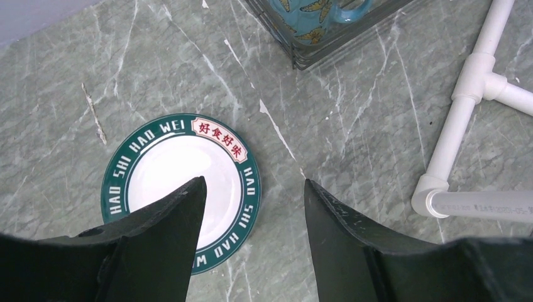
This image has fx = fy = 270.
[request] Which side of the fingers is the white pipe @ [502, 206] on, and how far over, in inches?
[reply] Right by 7.7 in.
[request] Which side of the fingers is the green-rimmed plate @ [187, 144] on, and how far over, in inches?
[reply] Left by 3.9 in.
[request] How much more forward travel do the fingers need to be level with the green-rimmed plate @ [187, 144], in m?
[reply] Approx. 0.155 m.
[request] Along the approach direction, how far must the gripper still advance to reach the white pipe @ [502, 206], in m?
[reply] Approx. 0.023 m.
